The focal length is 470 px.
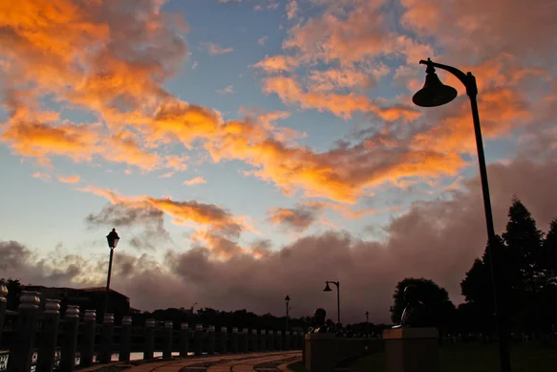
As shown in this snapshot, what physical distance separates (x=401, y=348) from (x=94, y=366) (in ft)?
43.6

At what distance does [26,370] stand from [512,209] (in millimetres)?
59863

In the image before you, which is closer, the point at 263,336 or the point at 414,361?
the point at 414,361

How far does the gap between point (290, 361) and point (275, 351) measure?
23.4m

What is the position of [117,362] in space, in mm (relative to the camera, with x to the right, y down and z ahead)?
(-7033, 7743, 20723)

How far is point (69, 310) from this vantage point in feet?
52.3

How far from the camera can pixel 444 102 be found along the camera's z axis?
8422 millimetres

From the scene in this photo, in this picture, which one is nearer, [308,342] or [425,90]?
[425,90]

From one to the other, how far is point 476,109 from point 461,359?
17543 mm

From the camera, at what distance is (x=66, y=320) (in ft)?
50.1

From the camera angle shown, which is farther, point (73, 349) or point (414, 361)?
point (73, 349)

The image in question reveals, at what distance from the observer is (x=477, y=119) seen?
7.88 m

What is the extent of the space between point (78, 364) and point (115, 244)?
5048 millimetres

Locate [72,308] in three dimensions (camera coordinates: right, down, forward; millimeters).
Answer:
(-6952, 4119, 15916)

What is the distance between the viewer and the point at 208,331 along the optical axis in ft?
118

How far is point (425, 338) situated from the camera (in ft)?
29.2

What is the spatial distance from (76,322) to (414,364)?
1147 centimetres

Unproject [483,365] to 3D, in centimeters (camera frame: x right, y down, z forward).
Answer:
(748, 654, 1729)

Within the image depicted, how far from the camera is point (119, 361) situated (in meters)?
21.7

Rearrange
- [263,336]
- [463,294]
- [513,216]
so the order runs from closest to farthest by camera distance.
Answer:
[263,336]
[513,216]
[463,294]

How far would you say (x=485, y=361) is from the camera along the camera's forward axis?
19424mm

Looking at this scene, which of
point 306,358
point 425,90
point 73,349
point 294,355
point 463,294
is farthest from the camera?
point 463,294

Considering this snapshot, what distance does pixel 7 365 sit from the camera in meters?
11.0
